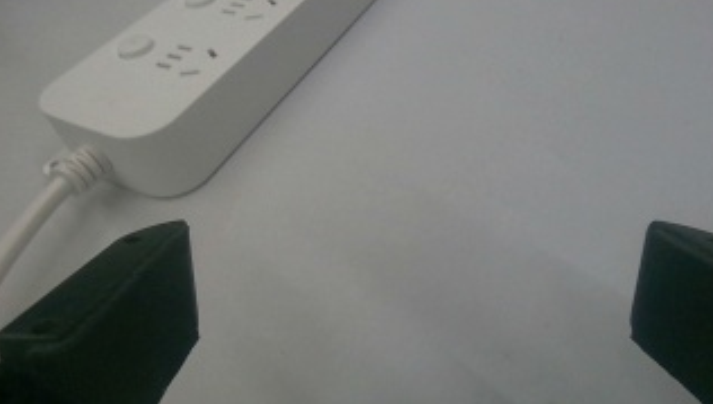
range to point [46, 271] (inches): 7
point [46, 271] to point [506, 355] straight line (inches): 6
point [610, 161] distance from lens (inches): 7
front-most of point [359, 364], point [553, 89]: point [359, 364]
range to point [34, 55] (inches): 11
